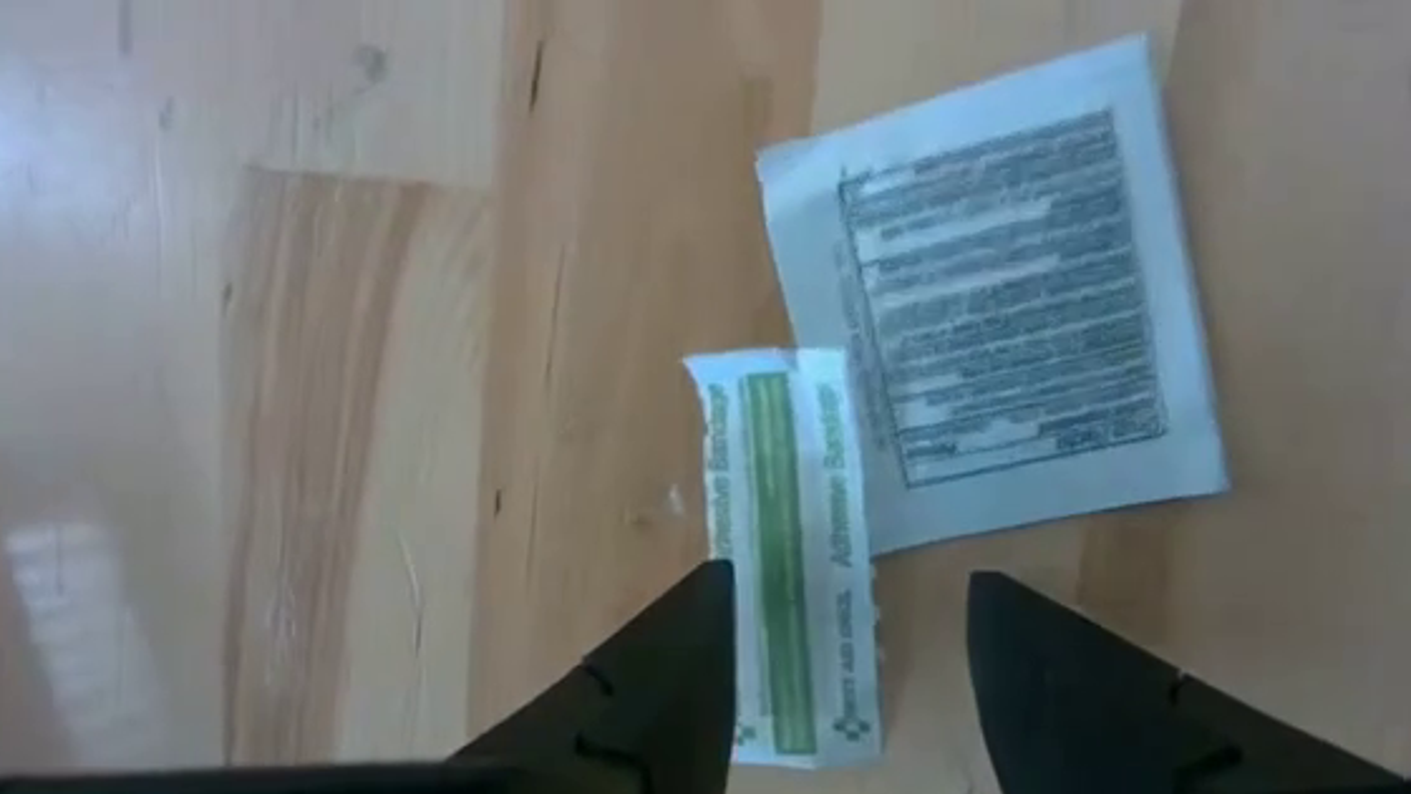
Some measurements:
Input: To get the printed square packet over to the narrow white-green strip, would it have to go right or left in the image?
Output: Left
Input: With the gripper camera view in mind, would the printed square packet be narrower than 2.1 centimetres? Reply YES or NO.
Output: NO
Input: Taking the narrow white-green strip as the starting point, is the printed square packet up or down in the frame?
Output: Up
